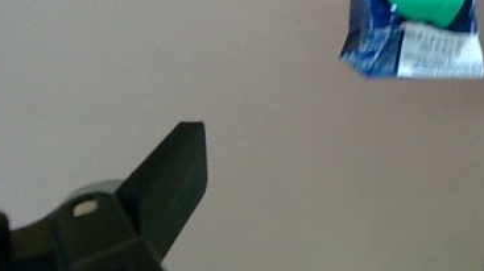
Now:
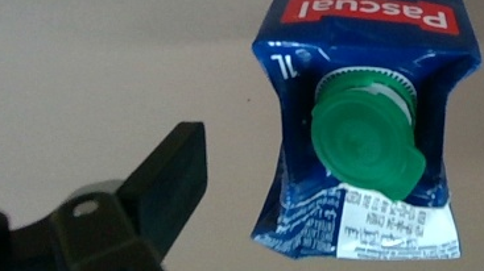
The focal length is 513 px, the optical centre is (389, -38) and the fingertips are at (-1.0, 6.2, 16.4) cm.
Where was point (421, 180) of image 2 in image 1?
[460, 12]
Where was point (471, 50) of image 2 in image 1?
out of view
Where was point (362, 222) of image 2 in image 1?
[416, 50]
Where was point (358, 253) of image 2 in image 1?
[412, 72]
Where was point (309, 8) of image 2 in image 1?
out of view
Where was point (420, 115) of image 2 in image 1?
out of view
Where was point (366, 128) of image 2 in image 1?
out of view
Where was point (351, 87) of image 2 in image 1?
out of view
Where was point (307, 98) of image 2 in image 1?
out of view
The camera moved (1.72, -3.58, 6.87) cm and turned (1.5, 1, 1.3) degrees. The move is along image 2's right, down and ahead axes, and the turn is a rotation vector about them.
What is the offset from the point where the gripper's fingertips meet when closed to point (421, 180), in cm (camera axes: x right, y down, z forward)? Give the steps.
Same point in image 1: (460, 12)
Lens distortion: small
Without the rotation = (460, 12) rotated by (-1.5, -1, -1.3) degrees = (452, 24)
Parallax in y = 24 − 180 = -156 px
Pixels from centre = 24 − (-38) = 62 px
Depth = (focal length × move down − pixels from centre × move ahead) / parallax = (513 × (-3.58) − 62 × 6.87) / (-156) = (-1836.54 − 425.94) / (-156) = -2262.48 / (-156) = 14.5 cm
Right of the camera = (x − centre x) × depth / focal length = (421 − 389) × 14.5 / 513 = 0.9 cm
Down from the camera = (y − centre y) × depth / focal length = (180 − (-38)) × 14.5 / 513 = 6.2 cm
From the fingertips = (right, down, depth) − fingertips = (0.9, 6.2, 14.5) − (-1.0, 6.2, 16.4) = (1.9, 0.0, -1.9) cm
Between the fingers? yes
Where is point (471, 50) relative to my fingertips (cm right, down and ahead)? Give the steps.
Same point in image 1: out of view, so can't triangulate
Depth ≈ 15.7 cm
Right of the camera = (x − centre x) × depth / focal length = (471 − 389) × 15.7 / 513 = 2.5 cm
Down from the camera = (y − centre y) × depth / focal length = (50 − (-38)) × 15.7 / 513 = 2.7 cm
From the fingertips = (right, down, depth) − fingertips = (2.5, 2.7, 15.7) − (-1.0, 6.2, 16.4) = (3.5, -3.5, -0.7) cm
Between the fingers? no
